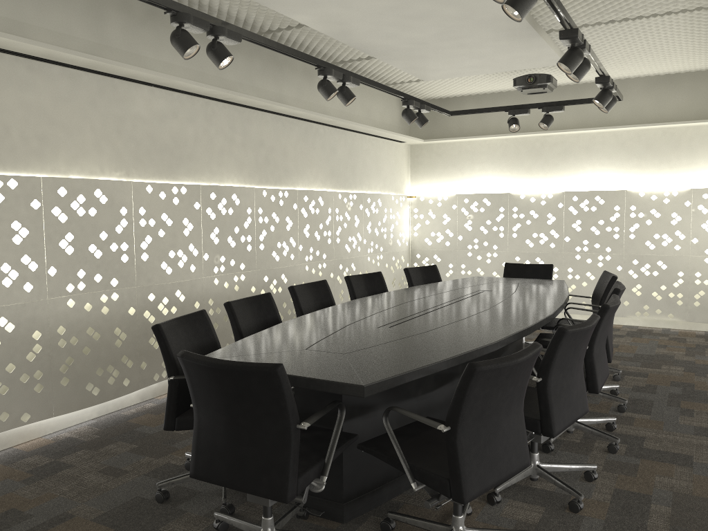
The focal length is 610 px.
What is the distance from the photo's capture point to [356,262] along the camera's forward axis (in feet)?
20.5

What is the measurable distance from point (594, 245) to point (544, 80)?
202 centimetres

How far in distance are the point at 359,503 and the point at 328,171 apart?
153 inches

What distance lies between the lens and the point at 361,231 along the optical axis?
6.33 m

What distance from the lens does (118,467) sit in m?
2.93

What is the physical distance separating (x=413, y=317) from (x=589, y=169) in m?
4.16

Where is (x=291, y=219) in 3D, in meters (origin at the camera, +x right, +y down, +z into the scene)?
(-0.54, -0.39, 5.24)

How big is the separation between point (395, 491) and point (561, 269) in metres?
4.58

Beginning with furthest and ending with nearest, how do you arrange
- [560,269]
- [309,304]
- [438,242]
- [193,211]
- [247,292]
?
[438,242]
[560,269]
[247,292]
[193,211]
[309,304]

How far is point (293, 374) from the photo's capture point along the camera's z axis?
2092mm

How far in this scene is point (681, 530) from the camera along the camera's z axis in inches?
90.8

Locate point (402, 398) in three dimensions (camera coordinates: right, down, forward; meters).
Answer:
(0.21, 0.57, 2.61)

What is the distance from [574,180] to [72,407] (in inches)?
210

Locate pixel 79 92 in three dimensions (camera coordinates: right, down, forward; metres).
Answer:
(-1.56, -0.99, 3.49)

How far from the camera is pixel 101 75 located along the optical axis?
11.8 feet

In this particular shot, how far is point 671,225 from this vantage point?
6041mm

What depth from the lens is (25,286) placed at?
325 centimetres

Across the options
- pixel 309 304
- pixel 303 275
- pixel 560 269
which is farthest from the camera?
pixel 560 269

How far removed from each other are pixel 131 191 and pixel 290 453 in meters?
2.43

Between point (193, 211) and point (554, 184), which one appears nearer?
point (193, 211)

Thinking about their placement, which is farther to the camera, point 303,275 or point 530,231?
point 530,231

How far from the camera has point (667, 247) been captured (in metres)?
6.06

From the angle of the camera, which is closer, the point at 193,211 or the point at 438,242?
the point at 193,211
